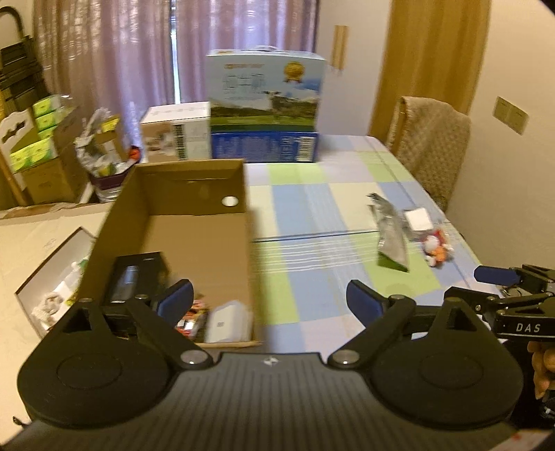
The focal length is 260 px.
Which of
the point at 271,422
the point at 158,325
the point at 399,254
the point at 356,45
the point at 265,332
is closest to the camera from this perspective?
the point at 271,422

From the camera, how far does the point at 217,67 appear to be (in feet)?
1.642

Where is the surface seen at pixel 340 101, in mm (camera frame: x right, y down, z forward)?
(323, -546, 1080)

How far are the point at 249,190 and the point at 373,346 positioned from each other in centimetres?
55.2

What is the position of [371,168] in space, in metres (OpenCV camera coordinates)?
(0.294, -0.147, 0.707)

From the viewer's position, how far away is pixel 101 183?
1.011 m

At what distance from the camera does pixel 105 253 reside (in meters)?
0.312

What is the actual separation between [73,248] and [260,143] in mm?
684

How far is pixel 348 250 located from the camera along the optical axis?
47.9 cm

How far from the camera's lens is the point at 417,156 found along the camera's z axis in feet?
2.833

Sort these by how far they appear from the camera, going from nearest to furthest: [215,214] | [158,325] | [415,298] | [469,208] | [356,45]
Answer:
[158,325]
[415,298]
[215,214]
[356,45]
[469,208]

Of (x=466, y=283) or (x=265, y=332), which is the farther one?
(x=466, y=283)

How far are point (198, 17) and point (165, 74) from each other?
1.322 ft

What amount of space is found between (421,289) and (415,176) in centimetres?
67.7

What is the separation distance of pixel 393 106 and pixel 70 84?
1.886 m

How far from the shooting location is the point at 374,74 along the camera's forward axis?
764mm

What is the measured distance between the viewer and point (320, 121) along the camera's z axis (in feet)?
4.530

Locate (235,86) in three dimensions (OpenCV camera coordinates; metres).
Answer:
(-0.082, -0.306, 0.539)

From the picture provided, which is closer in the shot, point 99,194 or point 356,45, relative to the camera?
point 356,45

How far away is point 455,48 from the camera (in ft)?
2.068

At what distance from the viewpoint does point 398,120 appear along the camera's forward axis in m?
0.812

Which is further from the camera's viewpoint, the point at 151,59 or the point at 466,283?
the point at 151,59

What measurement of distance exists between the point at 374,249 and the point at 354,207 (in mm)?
129
